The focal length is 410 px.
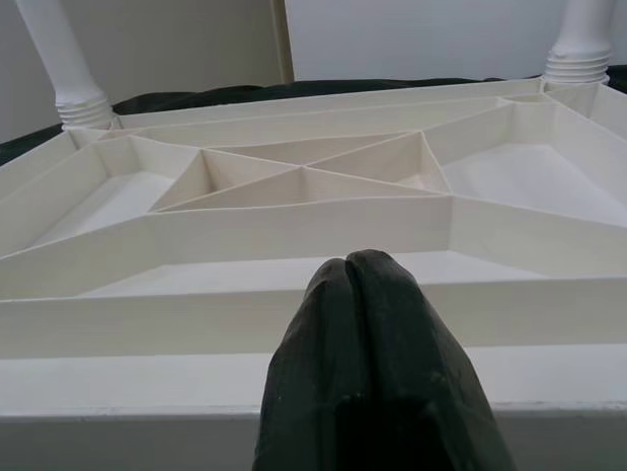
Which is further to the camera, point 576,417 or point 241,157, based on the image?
point 241,157

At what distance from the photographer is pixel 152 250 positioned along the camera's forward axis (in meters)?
0.210

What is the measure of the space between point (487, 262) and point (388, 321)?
0.454 feet

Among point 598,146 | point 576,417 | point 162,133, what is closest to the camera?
point 576,417

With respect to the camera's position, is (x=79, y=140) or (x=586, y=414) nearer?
(x=586, y=414)

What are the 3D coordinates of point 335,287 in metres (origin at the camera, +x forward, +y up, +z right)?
(0.074, -0.009, 0.004)

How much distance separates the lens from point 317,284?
7.6 cm

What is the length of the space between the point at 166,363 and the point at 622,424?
0.148 metres

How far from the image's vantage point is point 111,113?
34.5cm

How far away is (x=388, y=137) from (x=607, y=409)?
0.219 m

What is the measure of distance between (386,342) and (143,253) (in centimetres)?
17.5

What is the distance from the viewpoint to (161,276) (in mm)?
207

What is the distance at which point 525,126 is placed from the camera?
0.284 metres

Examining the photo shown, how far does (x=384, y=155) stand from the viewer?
10.23 inches

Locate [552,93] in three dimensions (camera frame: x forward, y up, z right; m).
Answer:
(0.298, 0.105, 0.176)

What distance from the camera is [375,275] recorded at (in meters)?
0.077

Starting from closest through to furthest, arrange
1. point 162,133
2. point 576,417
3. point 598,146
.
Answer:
1. point 576,417
2. point 598,146
3. point 162,133

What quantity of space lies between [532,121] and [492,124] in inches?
1.16

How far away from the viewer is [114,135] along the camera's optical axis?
326 mm

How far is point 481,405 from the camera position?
0.207 feet

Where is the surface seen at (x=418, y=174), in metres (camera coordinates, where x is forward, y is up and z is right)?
(0.262, 0.039, 0.067)

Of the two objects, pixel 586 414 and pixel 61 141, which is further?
pixel 61 141
